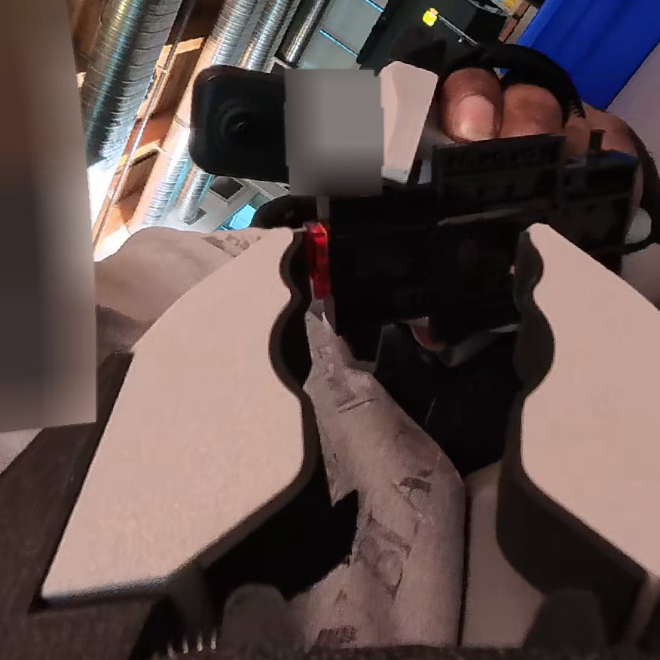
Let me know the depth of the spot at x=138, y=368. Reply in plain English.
The spot at x=138, y=368 lies at roughly 3.7 in from the camera.

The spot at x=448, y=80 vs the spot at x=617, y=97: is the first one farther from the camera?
No

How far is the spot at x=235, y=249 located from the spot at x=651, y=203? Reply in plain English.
The real-world distance between the spot at x=235, y=249 and the spot at x=651, y=203 is approximately 11.4 in.

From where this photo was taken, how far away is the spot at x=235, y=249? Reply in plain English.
By my estimate, the spot at x=235, y=249 is 17.1 in from the camera.

